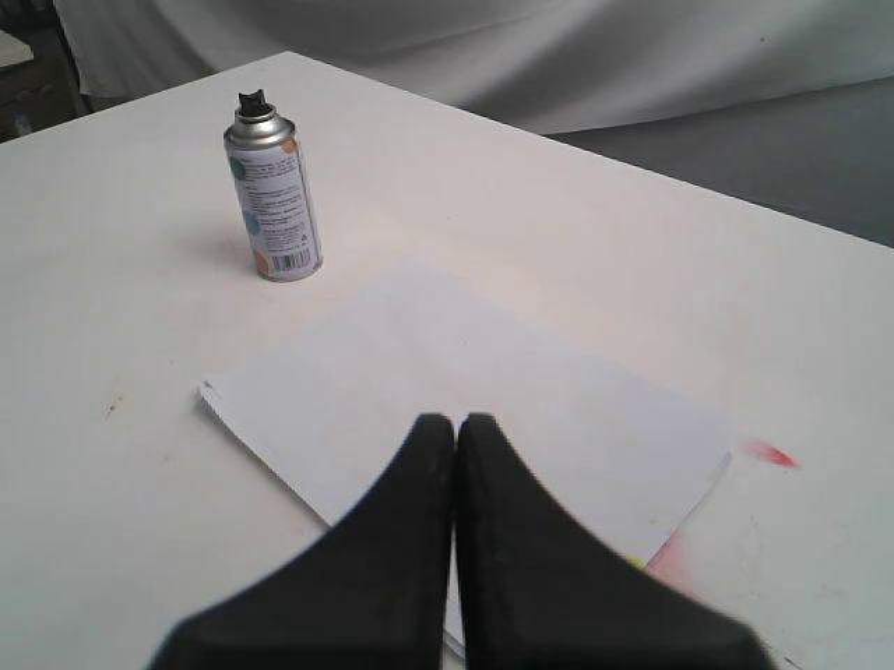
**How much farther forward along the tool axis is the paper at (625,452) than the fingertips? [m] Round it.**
0.28

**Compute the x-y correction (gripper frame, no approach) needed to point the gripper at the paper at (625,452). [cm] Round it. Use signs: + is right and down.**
12, 17

